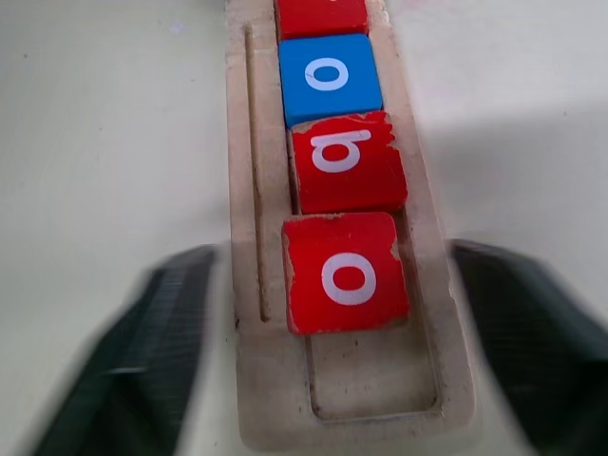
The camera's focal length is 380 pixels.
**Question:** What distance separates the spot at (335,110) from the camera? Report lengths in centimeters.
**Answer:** around 11.5 centimeters

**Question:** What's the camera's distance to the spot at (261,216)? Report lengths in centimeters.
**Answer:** around 11.0 centimeters

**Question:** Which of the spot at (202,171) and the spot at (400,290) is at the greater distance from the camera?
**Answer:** the spot at (202,171)

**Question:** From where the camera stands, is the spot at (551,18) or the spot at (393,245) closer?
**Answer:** the spot at (393,245)

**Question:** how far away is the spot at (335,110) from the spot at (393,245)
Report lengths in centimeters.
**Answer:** around 4.6 centimeters

